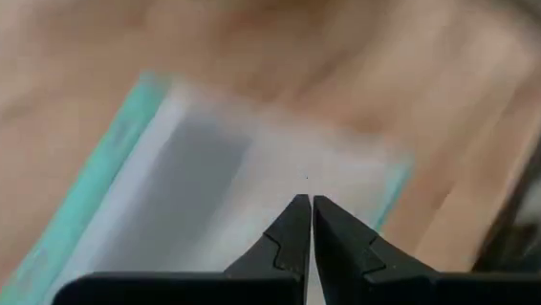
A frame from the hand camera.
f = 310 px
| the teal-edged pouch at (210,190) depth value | 0.25 m |
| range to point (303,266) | 0.06 m |
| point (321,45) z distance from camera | 0.35 m |
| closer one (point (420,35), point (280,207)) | point (280,207) |
